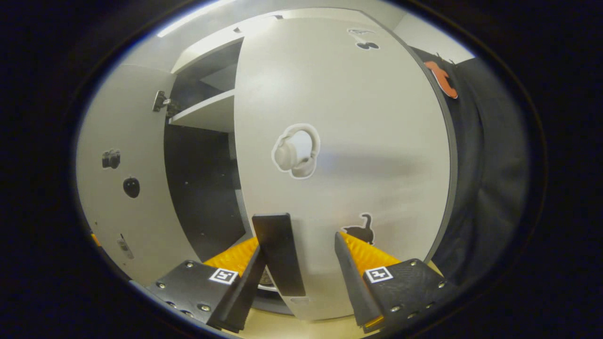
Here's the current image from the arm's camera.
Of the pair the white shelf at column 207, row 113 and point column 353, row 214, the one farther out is the white shelf at column 207, row 113.
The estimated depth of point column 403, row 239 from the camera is 0.138 m.
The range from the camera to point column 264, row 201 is 0.150 m.
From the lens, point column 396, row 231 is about 0.138 m away.
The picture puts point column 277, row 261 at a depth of 0.116 m.
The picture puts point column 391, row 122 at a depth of 0.126 m.
